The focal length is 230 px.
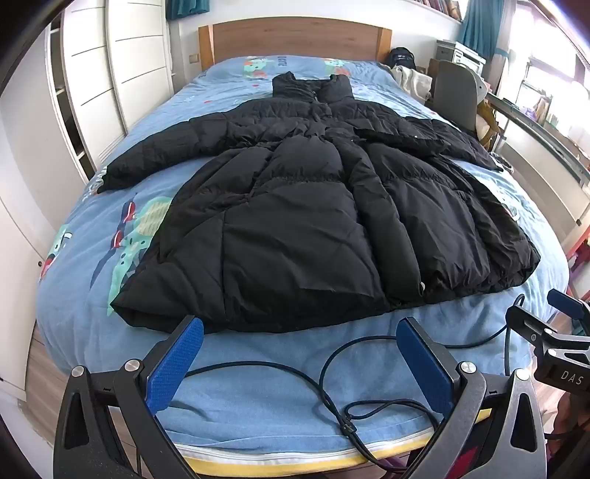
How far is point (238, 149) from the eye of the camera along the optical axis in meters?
0.345

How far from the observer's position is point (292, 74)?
0.640 m

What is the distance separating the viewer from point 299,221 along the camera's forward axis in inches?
8.95

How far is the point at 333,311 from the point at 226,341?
118 mm

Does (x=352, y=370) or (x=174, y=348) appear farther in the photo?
(x=352, y=370)

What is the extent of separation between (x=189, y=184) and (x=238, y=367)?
26.3cm

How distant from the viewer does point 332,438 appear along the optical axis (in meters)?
0.154

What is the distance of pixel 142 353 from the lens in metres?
0.193

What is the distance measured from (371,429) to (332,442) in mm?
40

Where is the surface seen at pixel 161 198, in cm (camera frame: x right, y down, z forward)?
(-24.7, -9.3, 34.5)

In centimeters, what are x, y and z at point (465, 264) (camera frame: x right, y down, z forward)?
(19.1, 1.7, 21.1)

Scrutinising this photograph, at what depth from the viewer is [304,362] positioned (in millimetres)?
215

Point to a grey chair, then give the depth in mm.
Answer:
(457, 92), 919 mm

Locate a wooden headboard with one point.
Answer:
[295, 37]

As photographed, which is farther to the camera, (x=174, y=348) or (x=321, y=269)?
(x=321, y=269)

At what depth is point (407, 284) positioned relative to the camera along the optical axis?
0.633ft

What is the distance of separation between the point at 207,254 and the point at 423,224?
23.4 cm

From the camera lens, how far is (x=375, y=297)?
195mm

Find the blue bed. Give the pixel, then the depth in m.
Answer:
(258, 398), 0.183 m

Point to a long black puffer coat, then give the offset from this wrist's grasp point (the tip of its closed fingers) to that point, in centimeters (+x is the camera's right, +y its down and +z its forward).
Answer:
[306,221], offset (0.8, -6.4, 9.6)

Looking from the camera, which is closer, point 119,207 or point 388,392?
point 388,392
